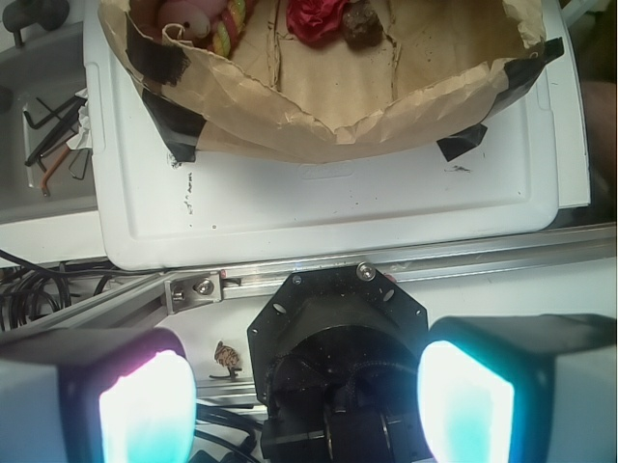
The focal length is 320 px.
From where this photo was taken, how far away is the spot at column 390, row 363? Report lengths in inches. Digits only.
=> 7.8
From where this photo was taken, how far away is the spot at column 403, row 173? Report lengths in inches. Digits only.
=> 11.4
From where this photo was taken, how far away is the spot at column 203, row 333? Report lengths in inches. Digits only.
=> 13.2
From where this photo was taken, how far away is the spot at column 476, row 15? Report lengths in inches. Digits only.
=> 10.0
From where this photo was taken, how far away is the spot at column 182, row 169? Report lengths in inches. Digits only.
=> 11.7
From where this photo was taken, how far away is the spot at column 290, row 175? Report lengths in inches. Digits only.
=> 11.5
